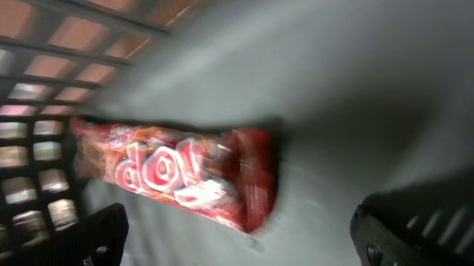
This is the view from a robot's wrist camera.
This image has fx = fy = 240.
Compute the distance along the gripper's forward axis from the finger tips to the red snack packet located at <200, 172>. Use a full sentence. Ignoring sideways offset, the red snack packet located at <200, 172> is ahead of the fingertips along the gripper's pointing direction by 2.4 cm.
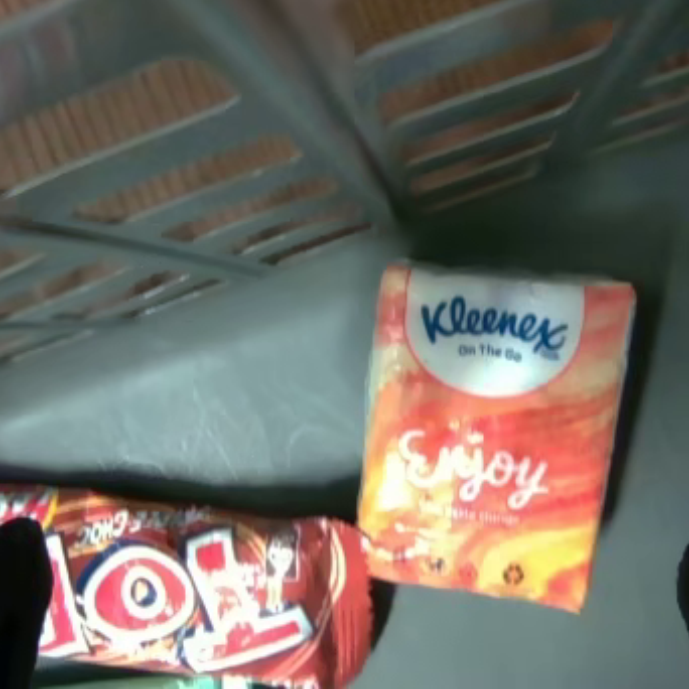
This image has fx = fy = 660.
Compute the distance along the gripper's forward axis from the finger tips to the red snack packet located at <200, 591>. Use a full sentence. Ignoring sideways offset, the red snack packet located at <200, 591> is ahead of the fingertips along the gripper's pointing direction by 4.6 cm.
